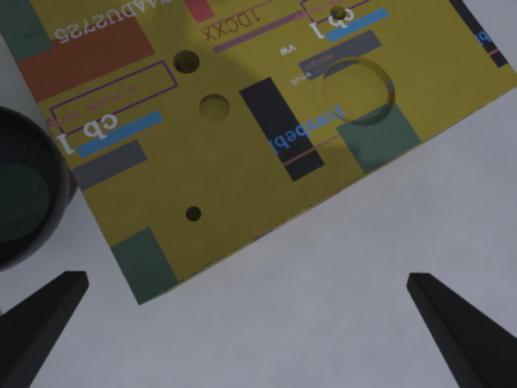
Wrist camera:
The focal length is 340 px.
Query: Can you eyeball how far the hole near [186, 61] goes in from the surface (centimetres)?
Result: 1.4
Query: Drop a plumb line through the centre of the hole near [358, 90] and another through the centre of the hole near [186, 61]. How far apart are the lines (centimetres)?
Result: 8.0
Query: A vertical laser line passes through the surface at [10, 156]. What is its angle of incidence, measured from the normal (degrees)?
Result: 40
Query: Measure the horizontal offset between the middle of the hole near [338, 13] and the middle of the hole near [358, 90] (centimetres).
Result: 4.2
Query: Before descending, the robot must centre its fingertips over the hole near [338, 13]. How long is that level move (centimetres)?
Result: 13.4
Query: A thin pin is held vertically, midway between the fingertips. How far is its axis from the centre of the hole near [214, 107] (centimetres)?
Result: 7.3
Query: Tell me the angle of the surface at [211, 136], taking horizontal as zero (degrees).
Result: 0
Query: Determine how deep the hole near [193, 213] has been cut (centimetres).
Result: 1.0
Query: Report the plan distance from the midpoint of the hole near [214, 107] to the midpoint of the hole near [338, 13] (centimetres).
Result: 8.0
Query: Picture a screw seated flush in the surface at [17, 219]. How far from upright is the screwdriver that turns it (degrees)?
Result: 0
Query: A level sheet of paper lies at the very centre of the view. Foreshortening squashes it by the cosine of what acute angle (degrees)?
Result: 14
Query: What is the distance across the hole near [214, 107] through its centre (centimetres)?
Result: 1.3
